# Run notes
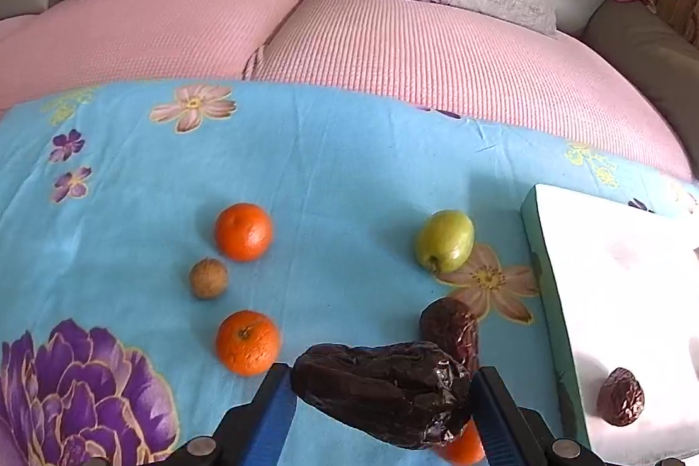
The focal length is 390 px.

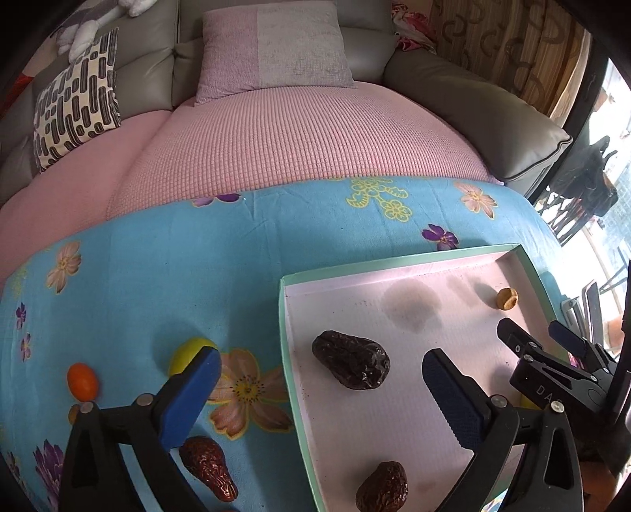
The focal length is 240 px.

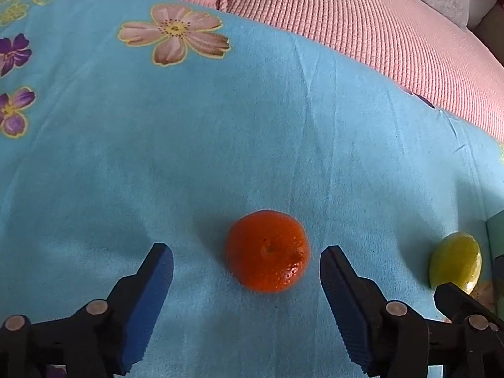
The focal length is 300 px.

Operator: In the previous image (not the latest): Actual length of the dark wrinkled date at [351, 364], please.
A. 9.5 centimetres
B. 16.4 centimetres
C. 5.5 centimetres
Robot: C
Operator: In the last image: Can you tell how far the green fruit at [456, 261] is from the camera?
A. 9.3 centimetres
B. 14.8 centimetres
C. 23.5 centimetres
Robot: B
